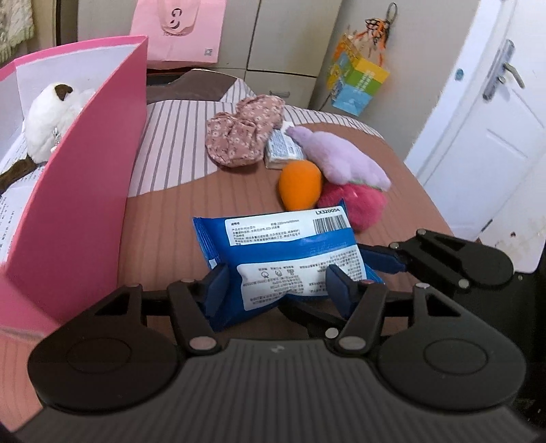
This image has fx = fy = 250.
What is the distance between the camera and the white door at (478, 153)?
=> ~66.4 cm
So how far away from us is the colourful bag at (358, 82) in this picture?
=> ~66.8 cm
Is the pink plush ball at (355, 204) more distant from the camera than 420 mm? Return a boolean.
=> False
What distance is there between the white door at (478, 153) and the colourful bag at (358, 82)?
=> ~49.2 cm
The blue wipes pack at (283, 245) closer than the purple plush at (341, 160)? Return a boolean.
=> True
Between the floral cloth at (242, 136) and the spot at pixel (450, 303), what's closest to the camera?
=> The spot at pixel (450, 303)
